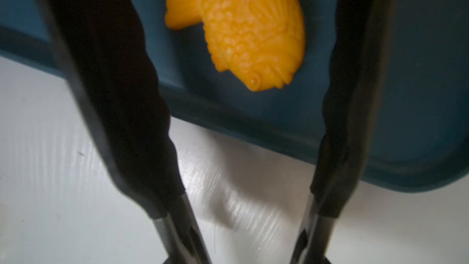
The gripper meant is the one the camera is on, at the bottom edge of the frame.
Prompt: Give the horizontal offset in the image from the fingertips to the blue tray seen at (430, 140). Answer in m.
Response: About 0.103 metres right, I think.

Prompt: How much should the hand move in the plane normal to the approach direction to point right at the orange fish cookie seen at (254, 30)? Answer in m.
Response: The sideways and vertical offset from the gripper's axis to the orange fish cookie seen at (254, 30) is 0.003 metres right and 0.097 metres up.

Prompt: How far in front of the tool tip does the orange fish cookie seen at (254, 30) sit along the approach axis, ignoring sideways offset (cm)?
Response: Looks like 1.4 centimetres.

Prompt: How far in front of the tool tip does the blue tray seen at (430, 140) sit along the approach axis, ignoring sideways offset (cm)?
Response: The blue tray seen at (430, 140) is 2.7 centimetres ahead.

